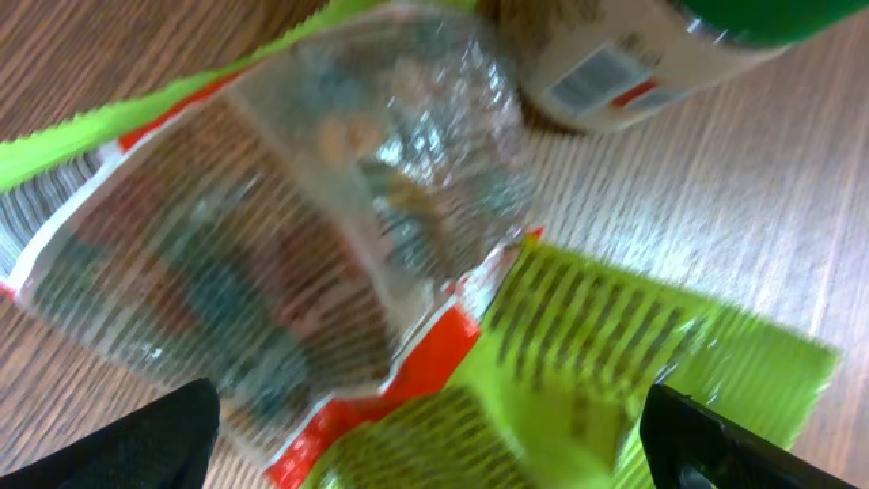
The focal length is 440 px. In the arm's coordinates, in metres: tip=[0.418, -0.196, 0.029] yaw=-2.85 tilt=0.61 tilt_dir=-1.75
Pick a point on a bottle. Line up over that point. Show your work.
Bottle: pixel (617, 55)
Going straight down, the gripper lands at: (391, 373)
Error right in the picture ≈ 0.047 m
Error up in the picture ≈ 0.085 m
Picture right, in the arm's axes = (cos(yaw), sin(yaw)) = (cos(-2.85), sin(-2.85)) = (-0.958, -0.287)
Picture up, in the arm's axes = (-sin(yaw), cos(yaw)) = (0.287, -0.958)
Move = error right × picture right + error up × picture up = 0.047 × (-0.958, -0.287) + 0.085 × (0.287, -0.958) = (-0.021, -0.095) m
New position = tip + move = (0.418, -0.196) + (-0.021, -0.095) = (0.397, -0.291) m
Distance to move = √((-0.021)² + (-0.095)²) = 0.097 m
Lined up already (within 0.02 m)? 0.097 ≥ 0.02, so no
